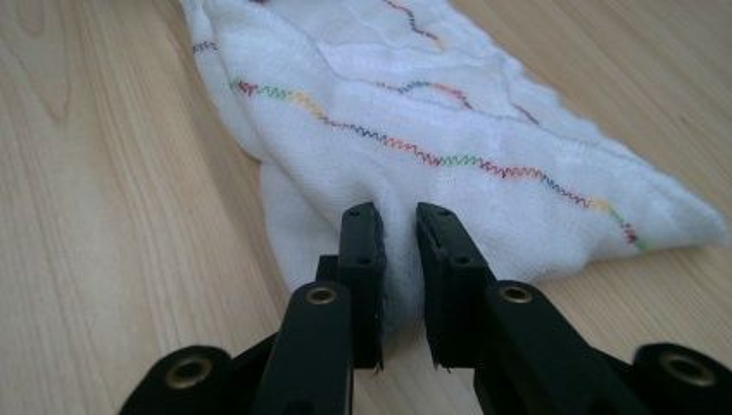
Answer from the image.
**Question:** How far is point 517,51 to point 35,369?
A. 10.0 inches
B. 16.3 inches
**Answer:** A. 10.0 inches

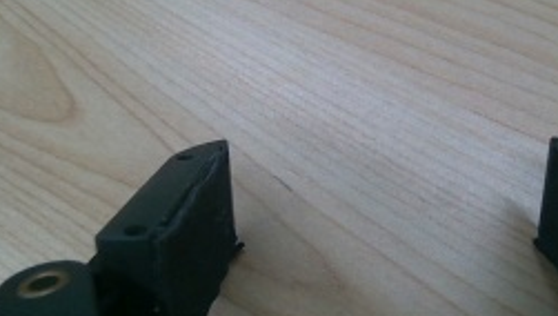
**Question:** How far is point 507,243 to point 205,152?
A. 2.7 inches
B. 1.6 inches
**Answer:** A. 2.7 inches

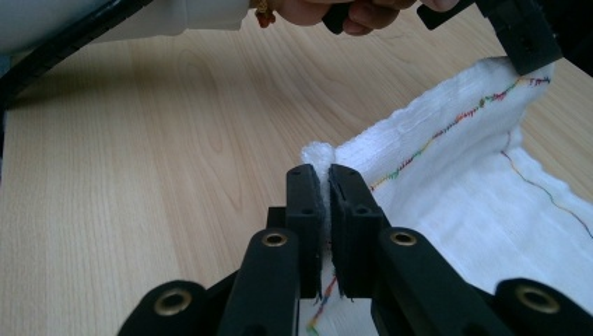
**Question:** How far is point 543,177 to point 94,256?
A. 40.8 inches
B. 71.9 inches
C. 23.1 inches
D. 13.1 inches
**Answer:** D. 13.1 inches

